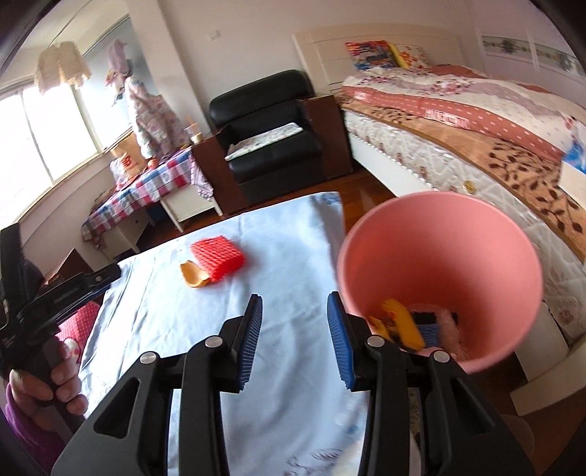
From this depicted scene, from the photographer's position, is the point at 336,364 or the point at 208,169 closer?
the point at 336,364

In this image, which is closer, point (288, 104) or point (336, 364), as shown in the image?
point (336, 364)

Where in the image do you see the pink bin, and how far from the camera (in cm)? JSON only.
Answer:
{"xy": [440, 256], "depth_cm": 29.1}

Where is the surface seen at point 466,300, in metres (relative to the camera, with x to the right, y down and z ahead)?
(0.274, 0.095, 0.273)

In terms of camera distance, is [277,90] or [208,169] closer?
[208,169]

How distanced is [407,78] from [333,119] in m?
0.514

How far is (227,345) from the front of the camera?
0.079m

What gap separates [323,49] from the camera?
4.345ft

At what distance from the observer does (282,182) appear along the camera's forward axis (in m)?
1.391

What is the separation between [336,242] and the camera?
291 mm

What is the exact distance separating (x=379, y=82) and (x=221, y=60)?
136.3cm

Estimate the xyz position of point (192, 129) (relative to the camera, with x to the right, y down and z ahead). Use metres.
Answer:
(-0.637, -0.700, 1.191)

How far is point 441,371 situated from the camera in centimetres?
5.7

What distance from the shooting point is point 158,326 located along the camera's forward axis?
0.282m

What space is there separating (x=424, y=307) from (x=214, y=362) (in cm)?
39.2

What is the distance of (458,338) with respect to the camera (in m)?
0.241

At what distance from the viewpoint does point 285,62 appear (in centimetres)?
147.0

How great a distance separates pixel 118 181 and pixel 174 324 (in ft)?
6.322
